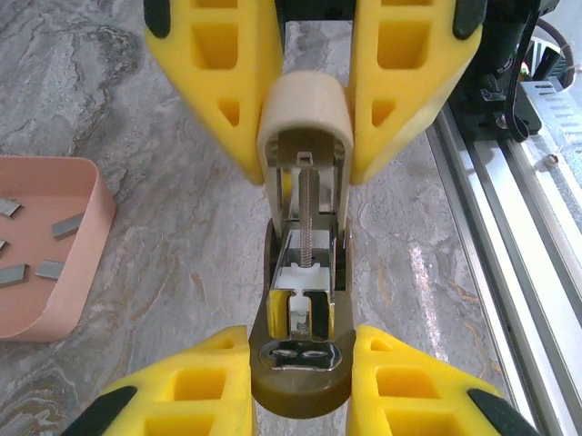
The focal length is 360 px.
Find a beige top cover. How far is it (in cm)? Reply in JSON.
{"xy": [305, 109], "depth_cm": 7.1}
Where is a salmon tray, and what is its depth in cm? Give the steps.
Location: (98, 212)
Edges: (57, 157), (57, 341)
Size in pixels = 341 − 157 = 184 px
True size ≈ 13.1 cm
Distance = focal length × true size ÷ size in pixels = 360 × 13.1 ÷ 184 = 25.6 cm
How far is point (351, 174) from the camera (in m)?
0.08
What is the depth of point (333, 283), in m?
0.09
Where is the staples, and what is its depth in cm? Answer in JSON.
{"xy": [66, 226], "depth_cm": 27.5}
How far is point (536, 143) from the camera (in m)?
0.32
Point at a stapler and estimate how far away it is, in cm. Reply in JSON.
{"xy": [305, 273], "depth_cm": 8.2}
